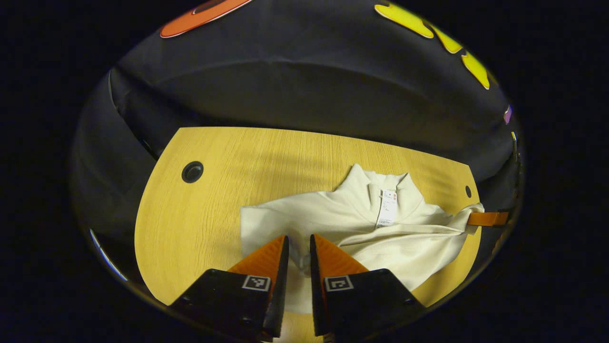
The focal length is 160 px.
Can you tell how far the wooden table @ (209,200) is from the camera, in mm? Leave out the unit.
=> 228
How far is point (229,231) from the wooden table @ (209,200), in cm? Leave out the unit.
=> 7.3
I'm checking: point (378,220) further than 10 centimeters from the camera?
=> Yes.
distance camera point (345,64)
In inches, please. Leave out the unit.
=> 7.9
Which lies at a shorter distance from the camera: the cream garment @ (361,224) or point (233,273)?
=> point (233,273)
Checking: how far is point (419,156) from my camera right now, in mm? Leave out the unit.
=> 348
